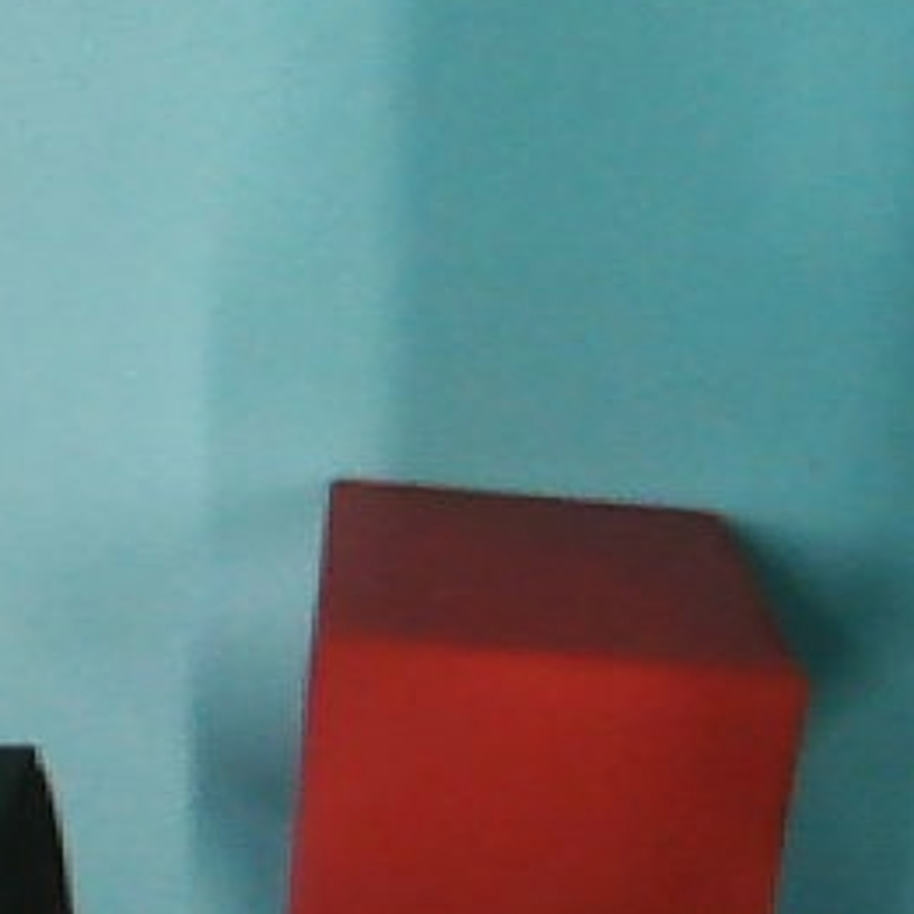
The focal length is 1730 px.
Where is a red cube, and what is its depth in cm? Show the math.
Location: (555, 684)
Endpoints: (303, 779), (781, 821)
Size in the image = sqrt((781 - 303)^2 + (821 - 779)^2) = 480 px
True size ≈ 3.4 cm
Distance from the camera = focal length * true size / size in the image = 1730 * 3.4 / 480 = 12.3 cm
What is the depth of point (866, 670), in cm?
16.3
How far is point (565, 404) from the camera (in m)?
0.156
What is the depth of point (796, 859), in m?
0.167
